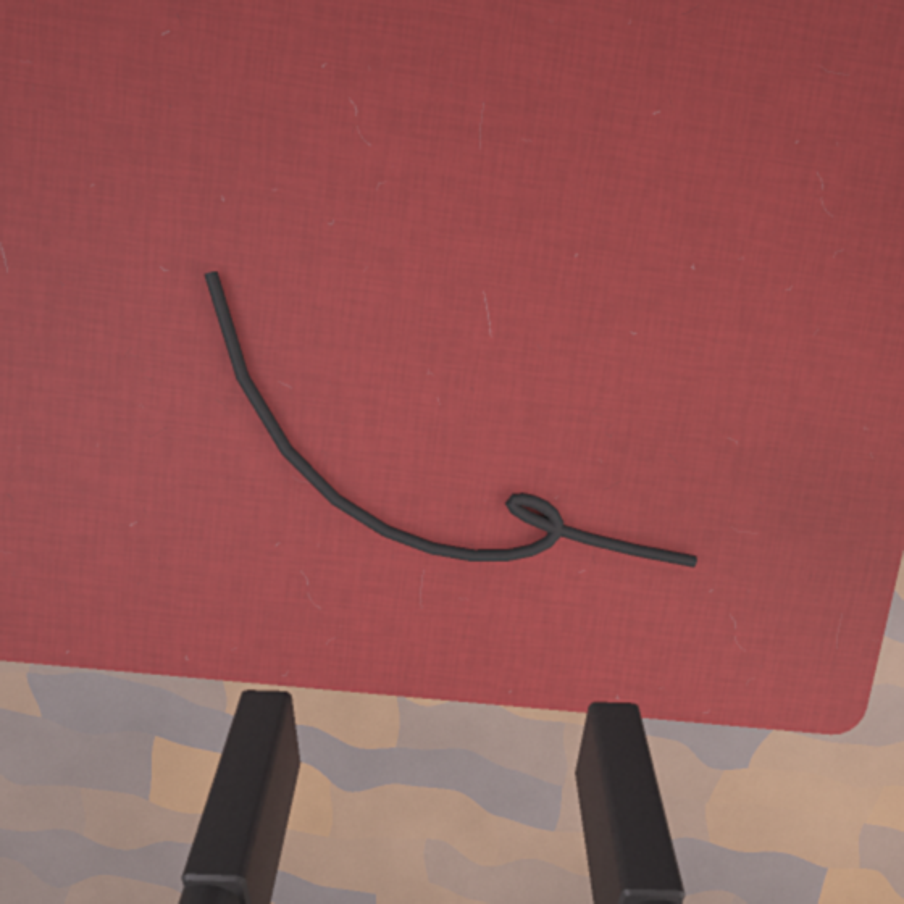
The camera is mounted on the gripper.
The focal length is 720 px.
how far is point column 181, row 544 away from the gripper tips
A: 22.6 cm
B: 11.4 cm
C: 88.7 cm
D: 44.8 cm
Answer: A
What is the lateral distance, with direction, from the gripper tips to point column 733, row 194?
A: 12.1 cm to the right
B: 12.1 cm to the left
Answer: A
What left-right shift would put the TCP in line with point column 123, row 748?
A: 15.4 cm to the right
B: 15.4 cm to the left
Answer: B
